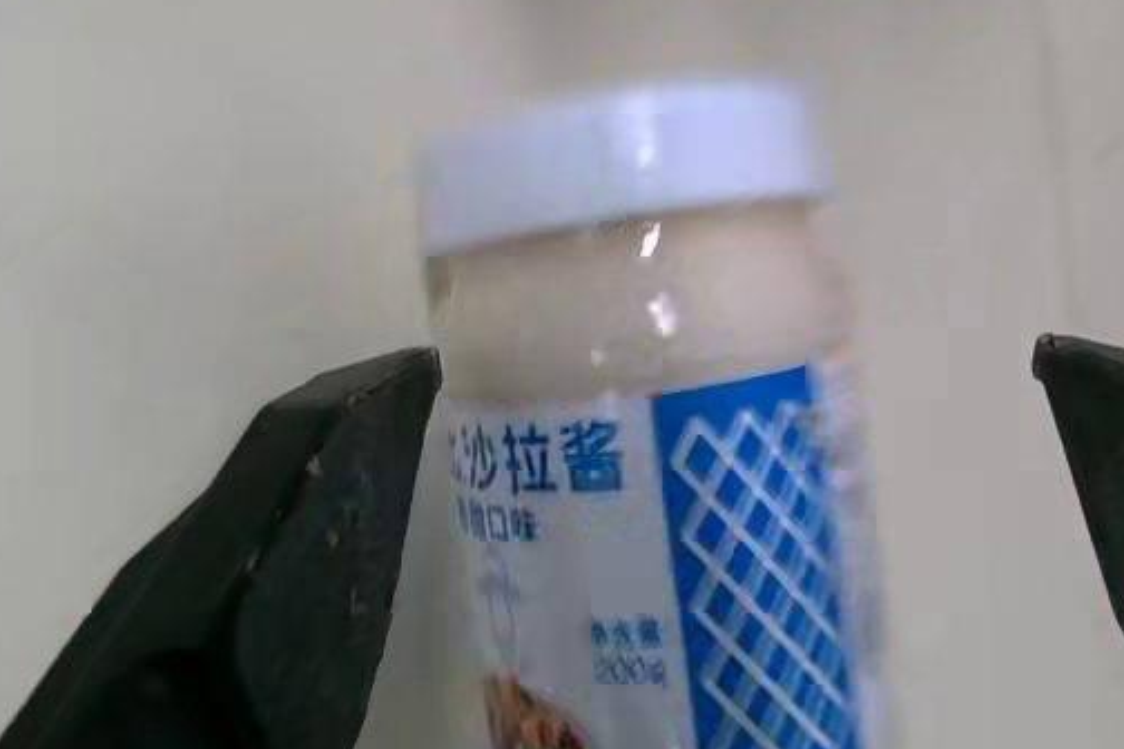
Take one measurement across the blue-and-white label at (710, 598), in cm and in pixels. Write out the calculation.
Physical size ≈ 4.4 cm
Opposite edges: (477, 621), (841, 586)
Apparent size = √((841 - 477)² + (621 - 586)²) = 366 px
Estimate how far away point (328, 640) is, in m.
0.069
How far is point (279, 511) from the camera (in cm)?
6.4
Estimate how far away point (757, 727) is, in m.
0.097
